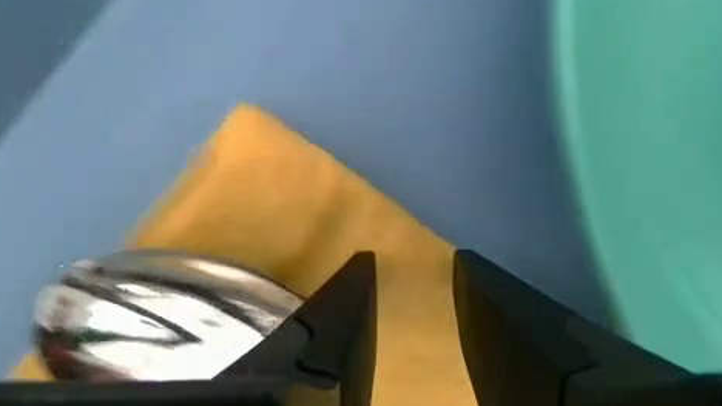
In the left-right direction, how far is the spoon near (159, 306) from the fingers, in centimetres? left: 5 centimetres
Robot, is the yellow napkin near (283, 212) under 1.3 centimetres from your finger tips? no
